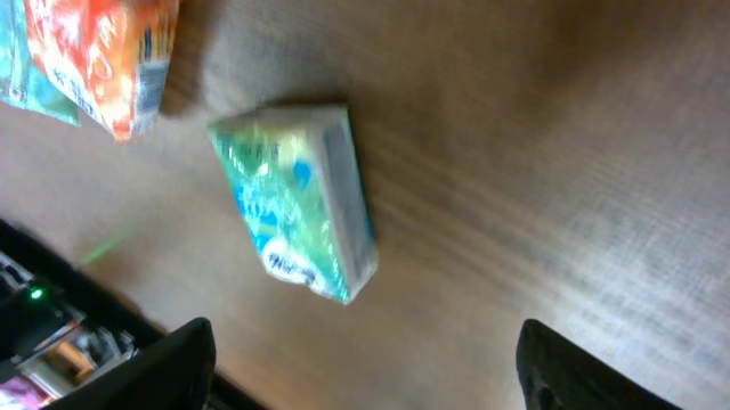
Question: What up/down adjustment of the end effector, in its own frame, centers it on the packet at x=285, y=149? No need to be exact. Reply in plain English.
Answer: Move 38 millimetres up.

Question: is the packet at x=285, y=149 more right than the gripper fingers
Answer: no

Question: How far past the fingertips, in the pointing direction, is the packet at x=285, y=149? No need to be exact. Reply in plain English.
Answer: 43 millimetres along the approach axis.

